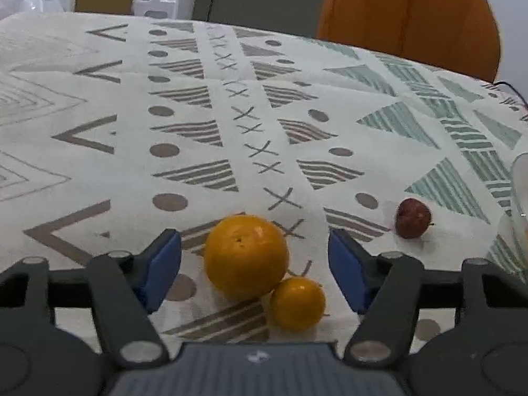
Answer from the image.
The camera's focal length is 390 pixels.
> Which side of the small red fruit located at column 414, row 216, left or right as the camera sees it, would you poke so that it slides farther from the orange located at column 247, row 257?
left
> Horizontally in the camera view, the space between the small red fruit located at column 414, row 216 and the orange located at column 247, row 257 lies on which side of the small red fruit located at column 414, row 216, left or right?
left
